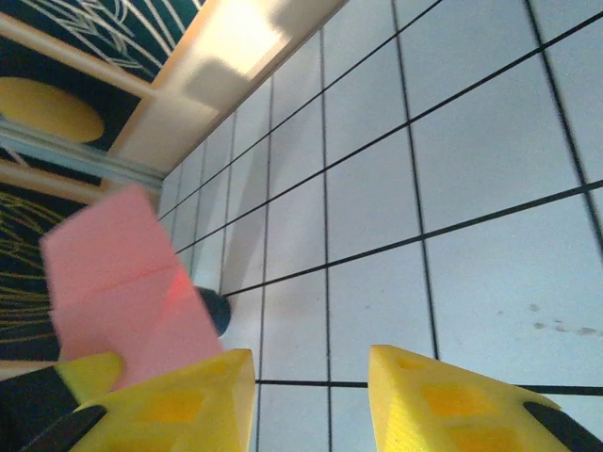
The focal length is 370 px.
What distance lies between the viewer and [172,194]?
73.5 cm

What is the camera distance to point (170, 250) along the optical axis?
30.4cm

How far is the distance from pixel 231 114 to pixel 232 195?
168mm

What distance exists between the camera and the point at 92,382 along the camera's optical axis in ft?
0.773

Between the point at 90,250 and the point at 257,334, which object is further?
the point at 257,334

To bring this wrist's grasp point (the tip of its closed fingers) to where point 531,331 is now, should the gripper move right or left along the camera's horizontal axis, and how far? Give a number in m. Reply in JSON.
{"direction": "right", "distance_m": 0.123}

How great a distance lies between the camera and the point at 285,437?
0.326m

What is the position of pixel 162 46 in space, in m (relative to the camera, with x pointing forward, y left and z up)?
(0.531, 0.200, 0.264)

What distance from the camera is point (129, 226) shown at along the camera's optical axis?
31.2 centimetres

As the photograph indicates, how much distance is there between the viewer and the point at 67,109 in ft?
2.167

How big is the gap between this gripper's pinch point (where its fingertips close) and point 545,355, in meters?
0.164

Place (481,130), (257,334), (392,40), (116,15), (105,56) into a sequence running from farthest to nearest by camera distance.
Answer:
(105,56) > (116,15) > (257,334) > (392,40) > (481,130)

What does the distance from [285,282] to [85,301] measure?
0.179 meters

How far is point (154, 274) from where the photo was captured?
0.293 metres

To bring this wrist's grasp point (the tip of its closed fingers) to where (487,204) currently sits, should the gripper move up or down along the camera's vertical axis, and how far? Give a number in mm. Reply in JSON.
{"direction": "up", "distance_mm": 51}

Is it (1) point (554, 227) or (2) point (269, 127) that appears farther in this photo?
(2) point (269, 127)

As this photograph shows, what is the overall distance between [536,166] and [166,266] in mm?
268

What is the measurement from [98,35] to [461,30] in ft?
1.584

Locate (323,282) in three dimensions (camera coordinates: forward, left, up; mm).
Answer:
(338, -20, -47)

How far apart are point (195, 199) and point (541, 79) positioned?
0.524 m

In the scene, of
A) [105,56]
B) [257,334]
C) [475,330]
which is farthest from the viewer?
[105,56]

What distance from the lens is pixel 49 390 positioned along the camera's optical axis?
0.729 ft

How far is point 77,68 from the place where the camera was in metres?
0.568

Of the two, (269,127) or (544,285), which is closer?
(544,285)

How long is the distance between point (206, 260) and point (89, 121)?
1.274 feet

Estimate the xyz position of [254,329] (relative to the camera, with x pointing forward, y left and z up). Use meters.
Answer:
(0.403, 0.050, -0.107)

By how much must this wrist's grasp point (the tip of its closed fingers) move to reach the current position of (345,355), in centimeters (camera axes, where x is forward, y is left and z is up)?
(20.4, -3.3, -6.6)
